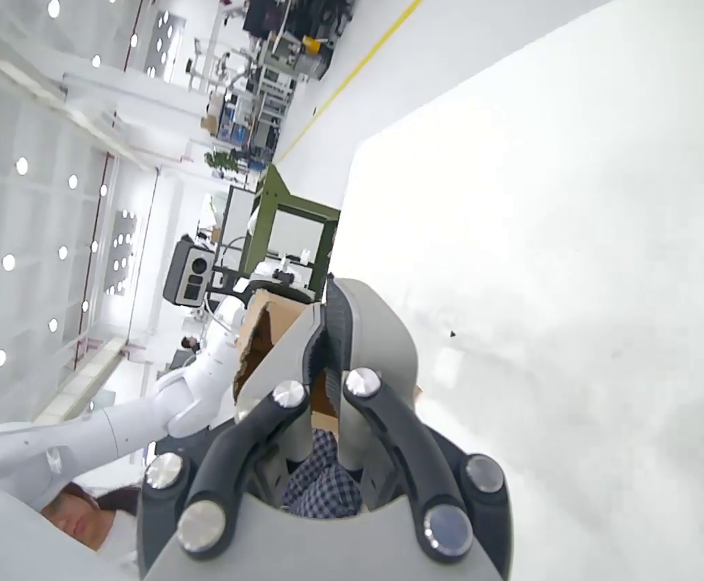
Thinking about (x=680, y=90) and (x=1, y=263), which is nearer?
(x=680, y=90)

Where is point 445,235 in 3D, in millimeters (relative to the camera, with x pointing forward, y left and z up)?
(428, -122, 72)

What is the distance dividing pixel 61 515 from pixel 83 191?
6067mm

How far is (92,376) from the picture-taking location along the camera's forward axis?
4.641m

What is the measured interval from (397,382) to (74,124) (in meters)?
6.457

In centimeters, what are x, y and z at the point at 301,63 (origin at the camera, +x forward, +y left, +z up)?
(333.2, 52.2, 235.4)

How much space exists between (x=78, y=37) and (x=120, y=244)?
2.952 m

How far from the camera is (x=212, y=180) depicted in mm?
5443

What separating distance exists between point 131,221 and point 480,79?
20.897 feet

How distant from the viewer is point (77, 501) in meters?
0.630

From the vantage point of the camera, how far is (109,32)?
14.809ft

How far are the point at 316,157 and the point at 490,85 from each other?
287.2 cm

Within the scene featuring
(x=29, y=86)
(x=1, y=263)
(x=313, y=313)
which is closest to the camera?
(x=313, y=313)

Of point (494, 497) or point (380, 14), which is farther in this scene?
point (380, 14)

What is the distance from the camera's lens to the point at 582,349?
0.251m

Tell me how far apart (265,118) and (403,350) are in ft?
16.531

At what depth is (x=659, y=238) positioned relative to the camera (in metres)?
0.215

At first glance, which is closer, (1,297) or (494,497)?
(494,497)

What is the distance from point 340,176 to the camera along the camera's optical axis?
7.889ft

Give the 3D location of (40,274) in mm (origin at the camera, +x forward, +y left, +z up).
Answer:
(4283, 4407, 243)

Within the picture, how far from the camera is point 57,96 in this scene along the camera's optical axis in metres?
3.530

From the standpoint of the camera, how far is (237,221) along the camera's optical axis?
1621 millimetres

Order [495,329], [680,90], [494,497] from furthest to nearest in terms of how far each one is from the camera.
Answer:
[495,329] > [680,90] > [494,497]
